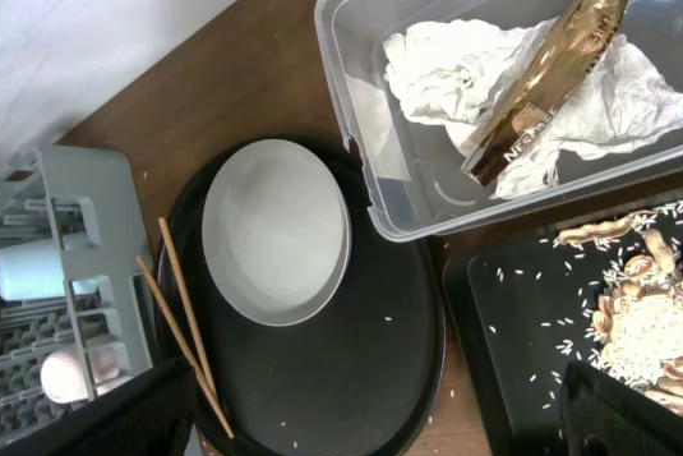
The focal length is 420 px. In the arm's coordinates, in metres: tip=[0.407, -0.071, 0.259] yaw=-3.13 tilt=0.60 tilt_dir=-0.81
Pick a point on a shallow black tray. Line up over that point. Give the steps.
Shallow black tray: at (508, 305)
Going straight down, the gripper lands at: (515, 272)
Error right in the picture ≈ -0.005 m
Error up in the picture ≈ -0.027 m
Picture right, in the arm's axes = (cos(yaw), sin(yaw)) = (cos(-3.13), sin(-3.13)) = (-1.000, -0.012)
Picture up, in the arm's axes = (-sin(yaw), cos(yaw)) = (0.012, -1.000)
Move = error right × picture right + error up × picture up = -0.005 × (-1.000, -0.012) + (-0.027) × (0.012, -1.000) = (0.005, 0.027) m
New position = tip + move = (0.407, -0.071) + (0.005, 0.027) = (0.412, -0.044) m
Length of the move = √(0.005² + 0.027²) = 0.027 m
Lined up before the move (within 0.02 m)? 0.027 ≥ 0.02, so no
